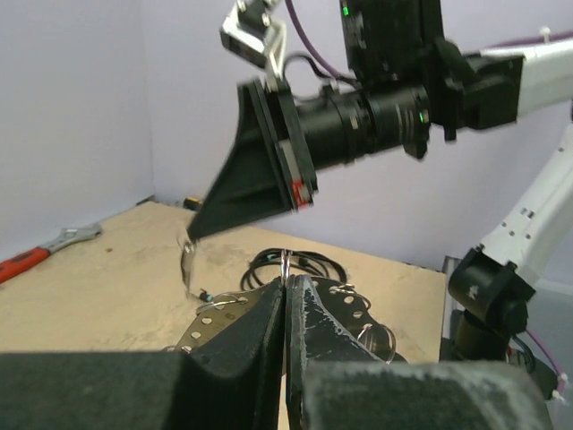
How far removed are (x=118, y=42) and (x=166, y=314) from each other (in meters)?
0.597

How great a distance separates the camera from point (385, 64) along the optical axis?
0.887 feet

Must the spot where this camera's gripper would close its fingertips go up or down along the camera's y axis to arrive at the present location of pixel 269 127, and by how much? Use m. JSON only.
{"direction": "up", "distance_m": 0.088}

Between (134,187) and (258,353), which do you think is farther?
(134,187)

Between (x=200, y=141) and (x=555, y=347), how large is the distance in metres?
0.800

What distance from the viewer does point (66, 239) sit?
2.422ft

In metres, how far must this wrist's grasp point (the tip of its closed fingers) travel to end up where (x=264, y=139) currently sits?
0.154

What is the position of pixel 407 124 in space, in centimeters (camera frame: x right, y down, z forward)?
(9.3, -6.9, 28.8)

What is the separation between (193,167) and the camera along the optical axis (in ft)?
3.136

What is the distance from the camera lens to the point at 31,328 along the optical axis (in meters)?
0.523

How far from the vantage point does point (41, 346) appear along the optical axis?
49.3 cm

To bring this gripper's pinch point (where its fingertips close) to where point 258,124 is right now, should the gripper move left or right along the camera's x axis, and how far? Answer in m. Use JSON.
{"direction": "left", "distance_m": 0.022}

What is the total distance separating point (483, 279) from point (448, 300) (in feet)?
0.705

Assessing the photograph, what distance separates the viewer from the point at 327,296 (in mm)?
145

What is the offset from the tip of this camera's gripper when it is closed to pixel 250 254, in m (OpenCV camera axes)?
(-0.071, 0.051, 0.596)

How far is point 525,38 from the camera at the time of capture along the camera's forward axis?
58.9cm

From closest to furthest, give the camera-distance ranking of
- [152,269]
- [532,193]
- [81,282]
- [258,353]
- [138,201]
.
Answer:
[258,353] → [532,193] → [81,282] → [152,269] → [138,201]

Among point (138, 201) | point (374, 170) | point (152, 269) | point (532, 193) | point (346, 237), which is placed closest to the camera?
point (532, 193)

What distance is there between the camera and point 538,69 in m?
0.308

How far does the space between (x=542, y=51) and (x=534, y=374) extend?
1.271ft

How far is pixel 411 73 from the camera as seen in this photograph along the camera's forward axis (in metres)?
0.281

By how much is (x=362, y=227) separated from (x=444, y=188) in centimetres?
18.9

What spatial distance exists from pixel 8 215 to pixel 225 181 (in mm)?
601

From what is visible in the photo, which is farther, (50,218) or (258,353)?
(50,218)

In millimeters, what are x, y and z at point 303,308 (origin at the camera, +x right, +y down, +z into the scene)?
(5, 28, 113)

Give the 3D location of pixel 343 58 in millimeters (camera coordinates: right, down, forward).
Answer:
(108, -294, 720)

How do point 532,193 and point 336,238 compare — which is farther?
point 336,238
